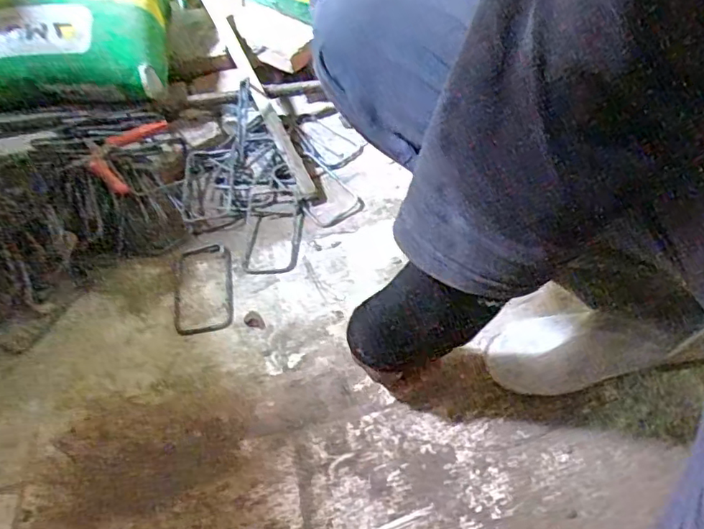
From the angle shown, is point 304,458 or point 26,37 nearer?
point 304,458

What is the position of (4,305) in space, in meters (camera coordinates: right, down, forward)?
(-0.456, 0.053, 0.743)

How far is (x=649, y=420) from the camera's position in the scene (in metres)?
0.605

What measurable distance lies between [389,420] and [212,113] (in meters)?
0.594

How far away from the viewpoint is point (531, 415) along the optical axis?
62.4 centimetres

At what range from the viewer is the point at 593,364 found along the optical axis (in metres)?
0.594

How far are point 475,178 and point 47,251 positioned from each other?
0.646 meters

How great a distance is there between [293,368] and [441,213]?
1.242 feet

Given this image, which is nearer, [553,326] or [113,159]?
[553,326]

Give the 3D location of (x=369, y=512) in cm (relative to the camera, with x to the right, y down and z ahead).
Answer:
(1.8, 25.1, 57.3)

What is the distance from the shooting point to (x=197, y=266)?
80.2 centimetres

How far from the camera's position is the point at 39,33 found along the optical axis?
831 mm

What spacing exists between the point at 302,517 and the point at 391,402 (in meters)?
0.155

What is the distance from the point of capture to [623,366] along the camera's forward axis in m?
0.590

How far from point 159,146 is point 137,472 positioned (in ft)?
1.637

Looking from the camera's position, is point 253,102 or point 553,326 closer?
point 553,326

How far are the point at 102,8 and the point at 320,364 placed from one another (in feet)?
2.076

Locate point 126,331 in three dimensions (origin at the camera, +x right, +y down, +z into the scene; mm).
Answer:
(-292, 87, 731)

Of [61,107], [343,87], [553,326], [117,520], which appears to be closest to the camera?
[343,87]

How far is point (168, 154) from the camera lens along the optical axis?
891mm

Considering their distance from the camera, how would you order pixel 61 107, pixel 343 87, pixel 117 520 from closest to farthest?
pixel 343 87, pixel 117 520, pixel 61 107

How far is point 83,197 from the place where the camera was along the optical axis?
794mm

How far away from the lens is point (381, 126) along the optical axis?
1.348 feet
